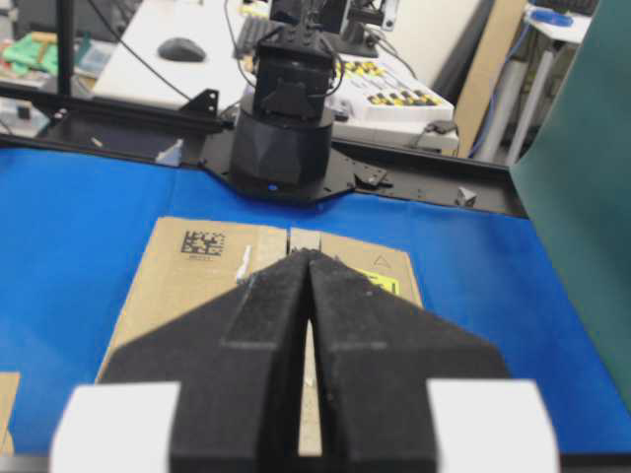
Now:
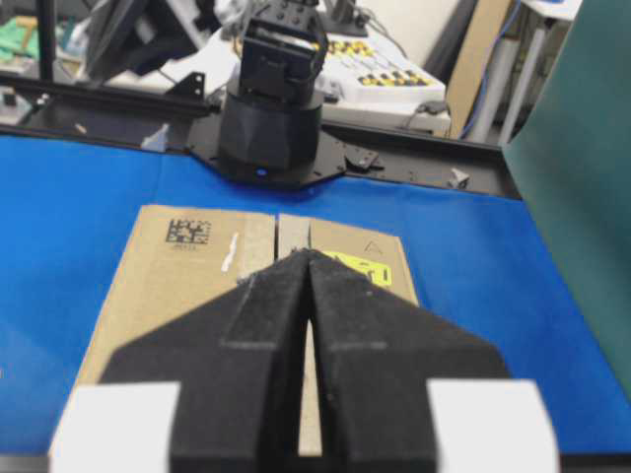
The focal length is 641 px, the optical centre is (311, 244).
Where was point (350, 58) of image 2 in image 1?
[360, 78]
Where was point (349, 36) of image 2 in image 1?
[359, 57]
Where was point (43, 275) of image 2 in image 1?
[60, 284]
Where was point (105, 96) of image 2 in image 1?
[120, 111]
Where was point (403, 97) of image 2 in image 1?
[412, 116]
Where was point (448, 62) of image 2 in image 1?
[456, 83]
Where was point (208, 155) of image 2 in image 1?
[221, 170]
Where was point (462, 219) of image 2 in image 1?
[469, 236]
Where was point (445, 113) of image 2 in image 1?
[453, 133]
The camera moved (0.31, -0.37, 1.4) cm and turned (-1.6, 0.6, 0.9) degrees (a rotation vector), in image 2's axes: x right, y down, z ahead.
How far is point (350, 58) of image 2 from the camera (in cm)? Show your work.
In image 1: (360, 78)
Lens distortion: small
Corrected for the turn = (360, 78) rotated by (1.6, -0.6, -0.9) degrees = (351, 58)
Disparity in x = 351 − 350 = 1 px, too small to triangulate
Depth by eye ≈ 136.7 cm
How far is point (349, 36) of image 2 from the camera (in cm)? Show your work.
In image 1: (359, 57)
Lens distortion: small
Corrected for the turn = (359, 57) rotated by (1.6, -0.6, -0.9) degrees = (350, 37)
Disparity in x = 350 − 349 = 1 px, too small to triangulate
Depth by eye ≈ 151.3 cm
